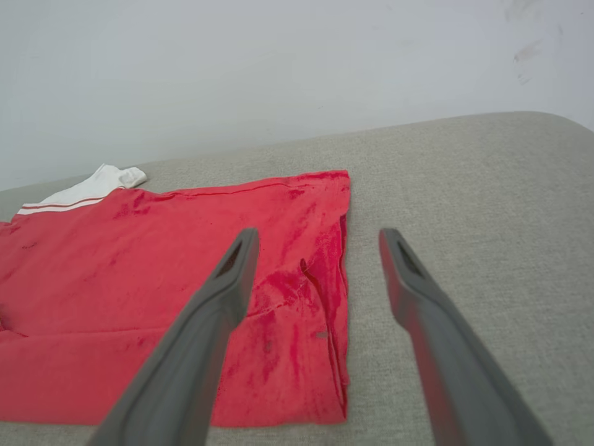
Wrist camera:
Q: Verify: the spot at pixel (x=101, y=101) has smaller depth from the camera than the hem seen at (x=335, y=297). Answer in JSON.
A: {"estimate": false}
